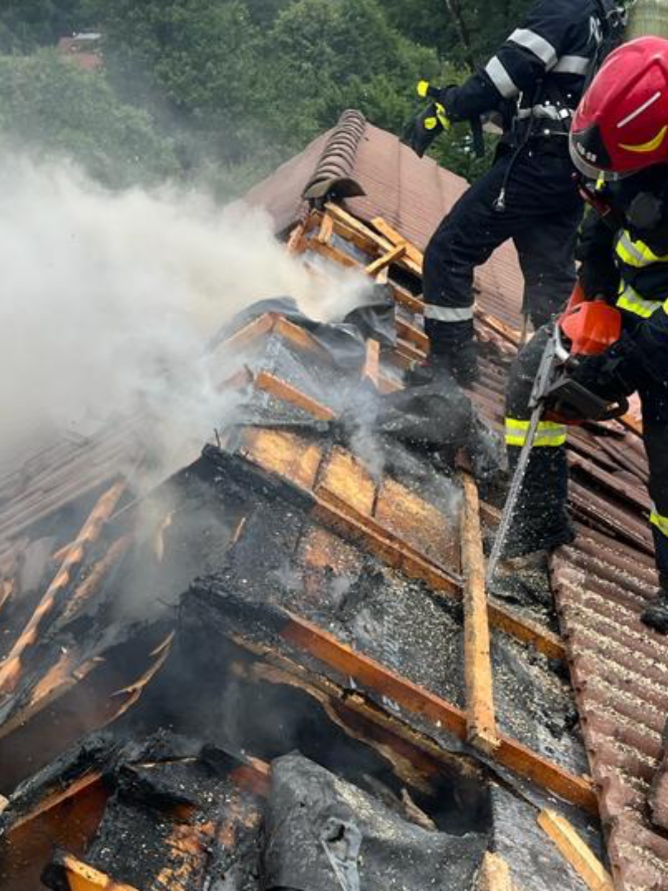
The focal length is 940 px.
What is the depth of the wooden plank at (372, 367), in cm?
451.6
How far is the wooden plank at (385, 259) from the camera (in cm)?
611.7
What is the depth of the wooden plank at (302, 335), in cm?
416.8
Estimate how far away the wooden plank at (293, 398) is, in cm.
365.6
